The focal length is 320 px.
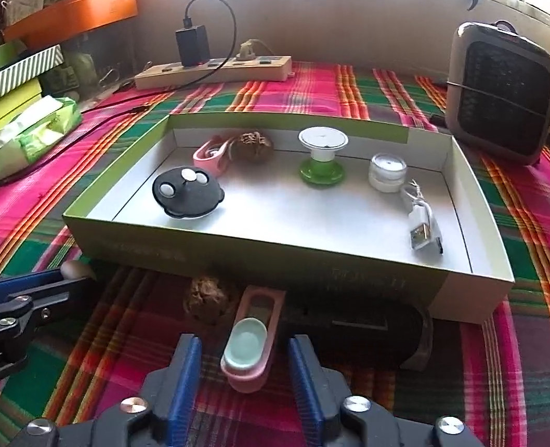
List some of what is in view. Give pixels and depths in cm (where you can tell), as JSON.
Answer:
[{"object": "white USB cable", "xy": [424, 226]}, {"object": "black round gadget", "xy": [186, 192], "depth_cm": 19.7}, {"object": "walnut", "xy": [209, 302], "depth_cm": 12.5}, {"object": "green-and-white spool", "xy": [322, 156], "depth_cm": 21.5}, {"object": "small heater", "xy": [500, 91]}, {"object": "shallow green-and-white box", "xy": [295, 268], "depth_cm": 13.9}]

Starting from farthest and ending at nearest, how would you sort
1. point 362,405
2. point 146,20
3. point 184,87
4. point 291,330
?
point 146,20 → point 184,87 → point 291,330 → point 362,405

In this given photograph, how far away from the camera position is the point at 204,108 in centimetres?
36.4

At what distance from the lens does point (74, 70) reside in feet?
1.551

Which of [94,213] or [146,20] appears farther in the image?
[146,20]

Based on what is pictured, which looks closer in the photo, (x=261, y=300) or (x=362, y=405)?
(x=362, y=405)

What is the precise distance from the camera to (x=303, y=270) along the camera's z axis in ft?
0.454

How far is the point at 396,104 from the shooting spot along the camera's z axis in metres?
0.371

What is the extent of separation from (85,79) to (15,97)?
0.169 m

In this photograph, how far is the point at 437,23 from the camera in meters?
0.449

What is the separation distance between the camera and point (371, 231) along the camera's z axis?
0.189 meters

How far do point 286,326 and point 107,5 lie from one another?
2.057 feet

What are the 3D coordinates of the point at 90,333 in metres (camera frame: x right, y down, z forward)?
(-0.097, 0.056, 0.141)

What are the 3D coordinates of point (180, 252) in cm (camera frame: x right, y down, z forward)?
(-4.6, 1.4, 15.1)

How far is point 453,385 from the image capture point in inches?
4.57

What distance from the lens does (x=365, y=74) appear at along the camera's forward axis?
0.480 meters

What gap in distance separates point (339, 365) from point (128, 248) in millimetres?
123

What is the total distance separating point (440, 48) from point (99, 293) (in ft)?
2.105
